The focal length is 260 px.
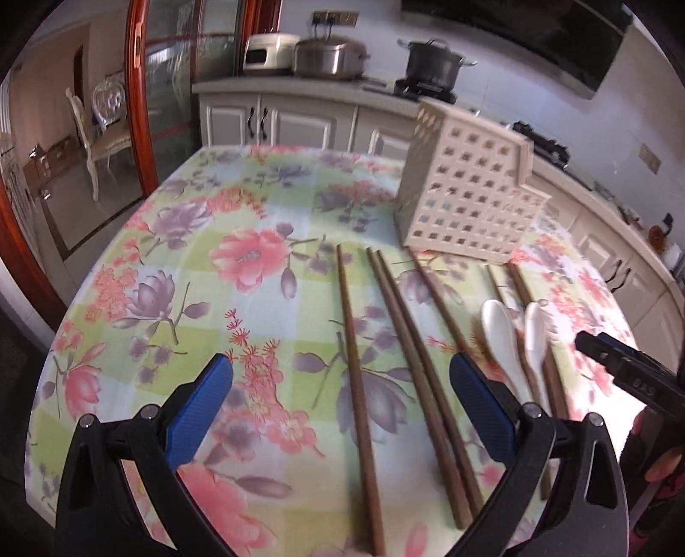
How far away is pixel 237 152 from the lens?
15.96 inches

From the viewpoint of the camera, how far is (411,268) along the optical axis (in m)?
0.255

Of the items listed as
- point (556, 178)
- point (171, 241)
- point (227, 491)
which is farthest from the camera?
point (556, 178)

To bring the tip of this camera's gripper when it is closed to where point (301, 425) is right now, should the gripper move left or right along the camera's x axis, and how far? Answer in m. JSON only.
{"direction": "left", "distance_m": 0.025}

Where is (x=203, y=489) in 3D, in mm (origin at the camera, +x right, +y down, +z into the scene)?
(-82, 123, 103)

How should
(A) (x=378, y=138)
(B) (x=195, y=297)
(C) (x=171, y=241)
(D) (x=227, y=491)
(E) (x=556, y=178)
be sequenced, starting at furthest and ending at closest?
(A) (x=378, y=138) → (E) (x=556, y=178) → (C) (x=171, y=241) → (B) (x=195, y=297) → (D) (x=227, y=491)

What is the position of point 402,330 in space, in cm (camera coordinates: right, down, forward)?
(4.8, 3.8, 20.1)

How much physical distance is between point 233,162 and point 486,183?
37.0 centimetres

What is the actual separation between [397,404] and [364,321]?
0.070 meters

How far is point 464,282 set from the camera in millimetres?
253

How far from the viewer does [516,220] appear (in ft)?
0.757

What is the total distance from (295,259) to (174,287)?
0.376 ft

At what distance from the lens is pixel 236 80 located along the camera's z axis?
0.786 metres

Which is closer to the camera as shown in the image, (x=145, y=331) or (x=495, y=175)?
(x=145, y=331)

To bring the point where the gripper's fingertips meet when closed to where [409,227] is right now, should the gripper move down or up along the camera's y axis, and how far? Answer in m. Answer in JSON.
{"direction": "up", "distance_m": 0.089}

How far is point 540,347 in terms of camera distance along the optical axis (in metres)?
0.198

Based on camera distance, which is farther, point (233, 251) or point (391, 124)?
point (391, 124)

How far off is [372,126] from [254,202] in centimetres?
57.6

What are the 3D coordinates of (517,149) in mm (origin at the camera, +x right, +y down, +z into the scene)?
(156, -117, 174)

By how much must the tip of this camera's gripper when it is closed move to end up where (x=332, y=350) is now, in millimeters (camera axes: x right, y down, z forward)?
(-6, 14, 53)

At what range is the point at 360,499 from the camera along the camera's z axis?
0.381ft

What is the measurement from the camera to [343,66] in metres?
0.797

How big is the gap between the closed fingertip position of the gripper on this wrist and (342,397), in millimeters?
51

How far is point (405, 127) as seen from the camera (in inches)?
25.61

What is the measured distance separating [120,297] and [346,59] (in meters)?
1.105

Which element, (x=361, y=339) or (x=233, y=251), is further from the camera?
(x=233, y=251)

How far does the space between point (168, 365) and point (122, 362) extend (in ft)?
0.148
